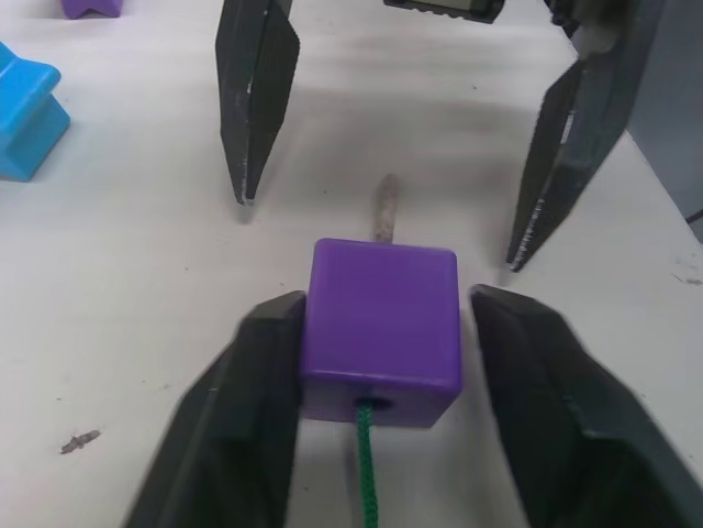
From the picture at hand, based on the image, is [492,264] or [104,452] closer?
[104,452]

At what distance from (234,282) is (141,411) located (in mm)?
36

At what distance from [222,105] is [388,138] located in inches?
2.27

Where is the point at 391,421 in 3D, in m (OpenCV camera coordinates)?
(0.009, 0.033, 0.088)

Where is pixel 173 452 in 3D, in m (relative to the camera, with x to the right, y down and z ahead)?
(-0.025, 0.026, 0.059)

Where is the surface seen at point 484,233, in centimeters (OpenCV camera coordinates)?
(3.8, -0.8, 12.3)

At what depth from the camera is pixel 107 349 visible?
100 millimetres

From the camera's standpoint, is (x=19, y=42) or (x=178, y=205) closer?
(x=178, y=205)

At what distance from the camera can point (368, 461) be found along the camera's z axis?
0.267ft

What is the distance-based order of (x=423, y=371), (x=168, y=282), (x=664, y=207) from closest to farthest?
(x=423, y=371) → (x=168, y=282) → (x=664, y=207)

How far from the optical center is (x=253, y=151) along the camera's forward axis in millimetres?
113

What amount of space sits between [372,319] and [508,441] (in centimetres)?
3.4

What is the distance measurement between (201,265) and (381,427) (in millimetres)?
61

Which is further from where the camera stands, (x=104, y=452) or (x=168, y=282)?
(x=168, y=282)

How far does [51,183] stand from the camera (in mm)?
129

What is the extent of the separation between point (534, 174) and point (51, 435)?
4.95 inches

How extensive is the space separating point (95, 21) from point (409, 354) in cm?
19.9

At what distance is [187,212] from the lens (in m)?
0.12

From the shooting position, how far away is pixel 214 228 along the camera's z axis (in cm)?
12.1

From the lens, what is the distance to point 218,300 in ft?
0.35

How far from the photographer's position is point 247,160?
111 mm

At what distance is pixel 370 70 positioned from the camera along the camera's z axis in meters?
0.17

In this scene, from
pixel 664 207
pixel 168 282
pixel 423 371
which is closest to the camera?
pixel 423 371
